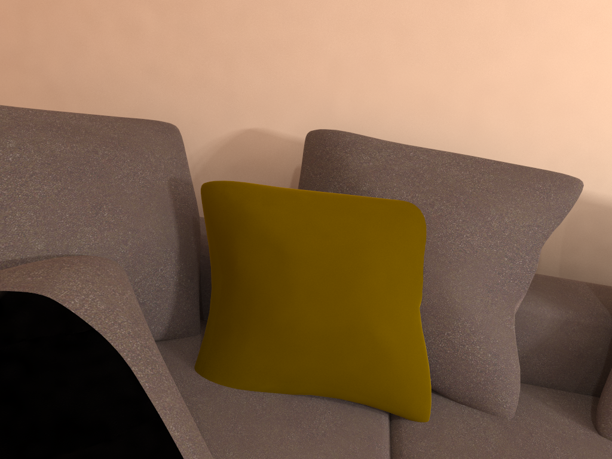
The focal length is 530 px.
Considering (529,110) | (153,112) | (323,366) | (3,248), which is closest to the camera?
(3,248)

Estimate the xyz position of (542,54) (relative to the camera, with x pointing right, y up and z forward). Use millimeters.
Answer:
(716, 528, 1601)

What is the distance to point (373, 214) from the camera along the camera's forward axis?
1271 millimetres

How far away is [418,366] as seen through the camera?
3.96 ft

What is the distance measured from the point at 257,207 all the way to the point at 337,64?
70cm

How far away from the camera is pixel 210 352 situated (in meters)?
1.23

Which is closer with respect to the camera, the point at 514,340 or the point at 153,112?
the point at 514,340

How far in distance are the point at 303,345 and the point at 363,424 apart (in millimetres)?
221

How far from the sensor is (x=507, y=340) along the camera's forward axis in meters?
1.27

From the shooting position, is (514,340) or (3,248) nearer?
(3,248)

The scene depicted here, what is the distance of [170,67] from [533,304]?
4.39ft

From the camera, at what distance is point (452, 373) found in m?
1.27

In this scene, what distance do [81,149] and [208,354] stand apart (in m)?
0.56

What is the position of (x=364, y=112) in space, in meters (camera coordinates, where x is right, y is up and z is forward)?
(0.19, 0.38, 1.73)

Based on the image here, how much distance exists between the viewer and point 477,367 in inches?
49.4

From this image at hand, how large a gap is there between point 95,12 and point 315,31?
731 mm

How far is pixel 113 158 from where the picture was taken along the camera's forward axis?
1268 millimetres

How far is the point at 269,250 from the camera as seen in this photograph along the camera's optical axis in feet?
3.90

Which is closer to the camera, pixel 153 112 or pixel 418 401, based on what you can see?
pixel 418 401

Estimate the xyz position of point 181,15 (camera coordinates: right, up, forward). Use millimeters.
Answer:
(-400, 691, 1709)

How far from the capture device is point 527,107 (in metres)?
1.66

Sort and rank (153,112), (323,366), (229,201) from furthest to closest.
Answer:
(153,112)
(229,201)
(323,366)

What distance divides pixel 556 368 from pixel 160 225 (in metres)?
1.11
